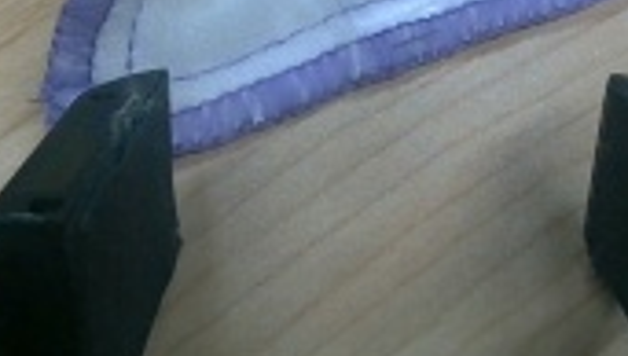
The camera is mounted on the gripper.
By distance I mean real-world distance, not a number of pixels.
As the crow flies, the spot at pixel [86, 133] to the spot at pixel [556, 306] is 0.06 m.
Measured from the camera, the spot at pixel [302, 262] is 0.11 m away.
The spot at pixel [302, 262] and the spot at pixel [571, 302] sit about 0.03 m from each other.
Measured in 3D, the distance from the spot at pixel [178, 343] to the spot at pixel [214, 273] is 0.01 m.
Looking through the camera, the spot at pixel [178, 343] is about 0.10 m away.
